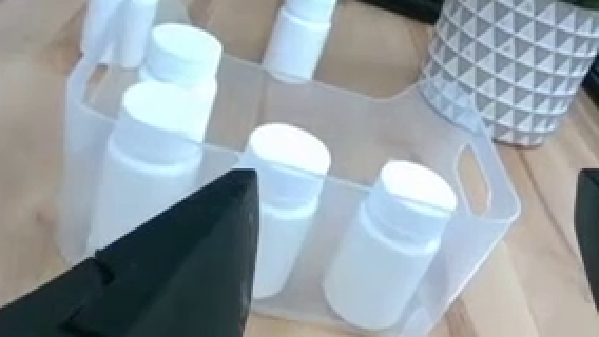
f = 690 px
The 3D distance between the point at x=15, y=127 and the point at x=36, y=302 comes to 13.1 in.
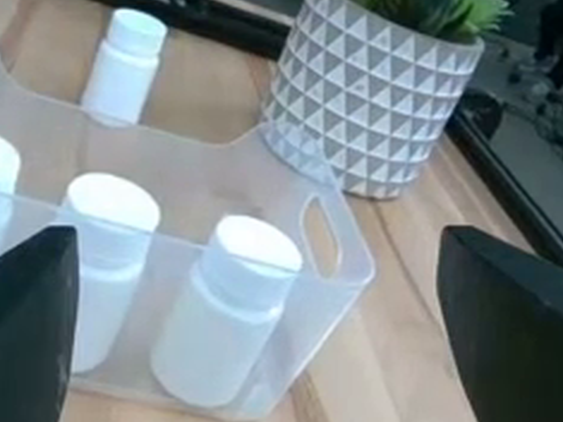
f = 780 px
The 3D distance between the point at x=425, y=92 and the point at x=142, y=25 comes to 7.6 in.
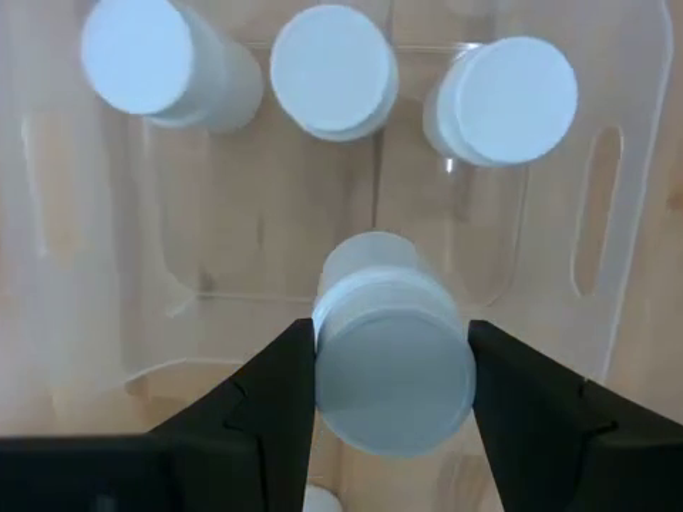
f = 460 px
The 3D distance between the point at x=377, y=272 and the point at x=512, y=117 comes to 2.5 in.
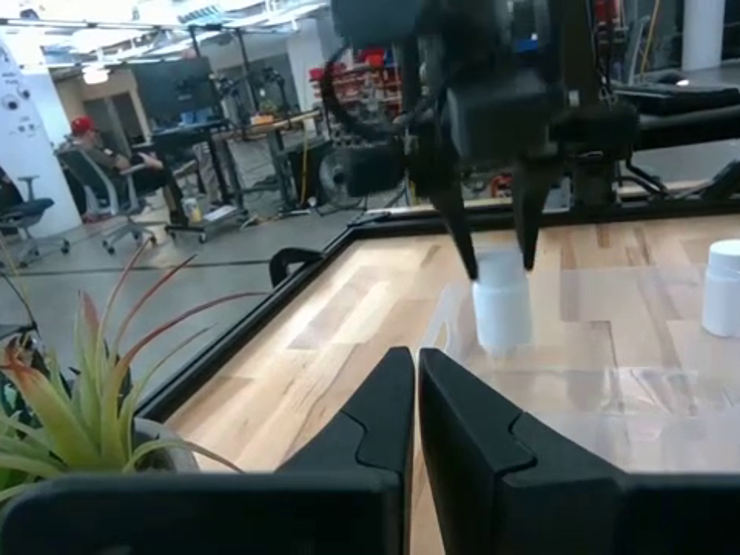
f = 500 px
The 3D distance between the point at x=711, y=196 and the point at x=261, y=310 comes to 23.2 in.
